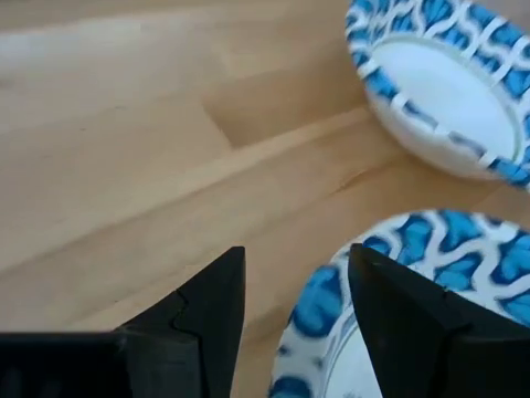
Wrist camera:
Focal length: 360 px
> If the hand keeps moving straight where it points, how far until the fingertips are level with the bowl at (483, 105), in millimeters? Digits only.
179
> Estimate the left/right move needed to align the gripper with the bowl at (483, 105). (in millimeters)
right 157
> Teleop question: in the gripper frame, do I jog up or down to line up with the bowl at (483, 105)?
up
